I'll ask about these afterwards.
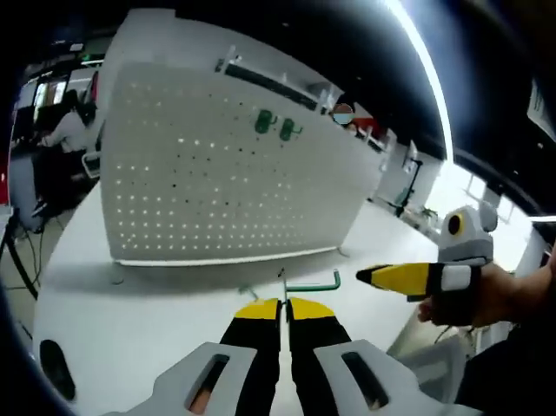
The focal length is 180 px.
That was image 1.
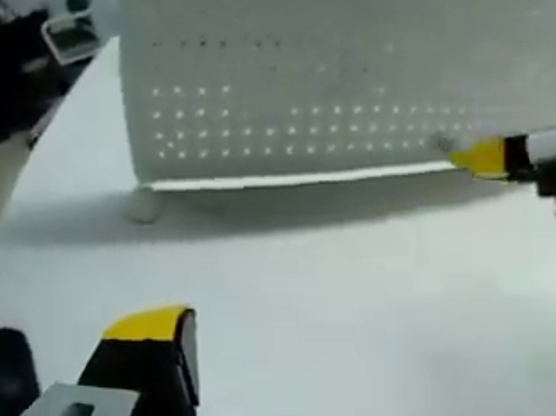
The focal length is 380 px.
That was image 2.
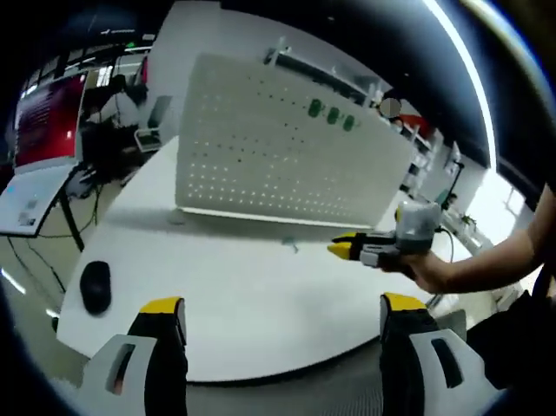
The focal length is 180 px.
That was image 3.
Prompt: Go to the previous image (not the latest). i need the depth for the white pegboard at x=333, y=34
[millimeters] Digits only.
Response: 365

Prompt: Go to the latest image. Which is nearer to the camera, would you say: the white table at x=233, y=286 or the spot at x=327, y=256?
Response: white table at x=233, y=286

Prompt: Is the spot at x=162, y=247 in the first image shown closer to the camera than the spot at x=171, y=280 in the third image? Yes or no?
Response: no

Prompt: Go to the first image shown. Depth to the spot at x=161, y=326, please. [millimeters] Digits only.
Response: 208

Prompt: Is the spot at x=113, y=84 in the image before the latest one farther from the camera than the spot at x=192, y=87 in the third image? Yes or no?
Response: yes

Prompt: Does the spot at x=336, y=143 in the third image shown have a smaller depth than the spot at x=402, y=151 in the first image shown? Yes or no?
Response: yes

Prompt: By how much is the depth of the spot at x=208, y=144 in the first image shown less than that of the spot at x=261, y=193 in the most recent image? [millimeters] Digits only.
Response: 192

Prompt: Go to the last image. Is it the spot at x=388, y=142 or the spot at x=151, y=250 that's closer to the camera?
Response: spot at x=151, y=250

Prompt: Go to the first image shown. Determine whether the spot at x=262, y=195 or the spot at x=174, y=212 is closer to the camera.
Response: spot at x=174, y=212

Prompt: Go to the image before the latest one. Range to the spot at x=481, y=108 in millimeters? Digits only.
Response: 462

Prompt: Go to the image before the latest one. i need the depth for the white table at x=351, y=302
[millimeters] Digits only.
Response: 349

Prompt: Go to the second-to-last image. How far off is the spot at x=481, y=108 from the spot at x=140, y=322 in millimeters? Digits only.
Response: 511

